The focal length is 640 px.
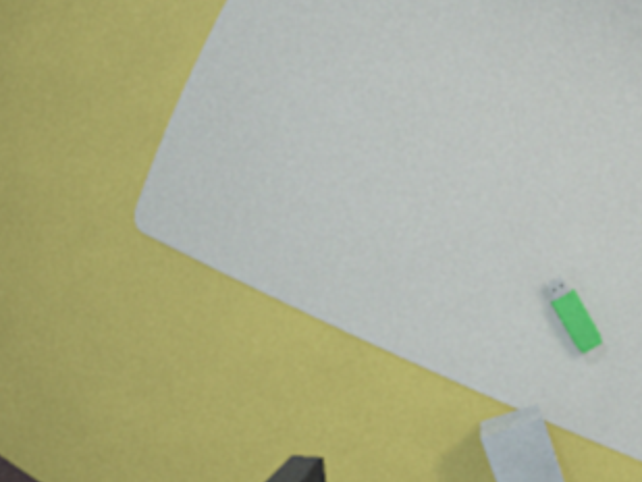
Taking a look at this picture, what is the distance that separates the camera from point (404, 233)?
0.414 m

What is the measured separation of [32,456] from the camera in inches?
19.86

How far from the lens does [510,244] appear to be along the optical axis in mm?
396

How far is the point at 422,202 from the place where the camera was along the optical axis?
41.1 cm

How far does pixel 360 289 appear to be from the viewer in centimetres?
42.2

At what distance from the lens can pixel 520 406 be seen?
396 millimetres

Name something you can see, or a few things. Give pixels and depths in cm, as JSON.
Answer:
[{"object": "block", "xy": [522, 456], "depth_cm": 36.2}, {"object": "USB stick", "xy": [574, 316], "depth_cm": 37.8}]

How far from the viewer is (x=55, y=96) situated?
0.488 metres
